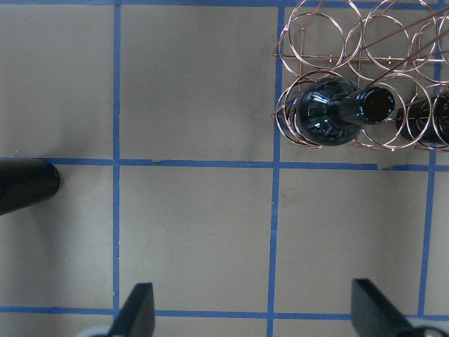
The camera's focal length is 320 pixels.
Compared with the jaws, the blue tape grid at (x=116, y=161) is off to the left.
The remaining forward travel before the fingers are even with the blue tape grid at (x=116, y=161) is 34.4 centimetres.
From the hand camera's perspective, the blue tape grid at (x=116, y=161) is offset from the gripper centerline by 3.7 centimetres up.
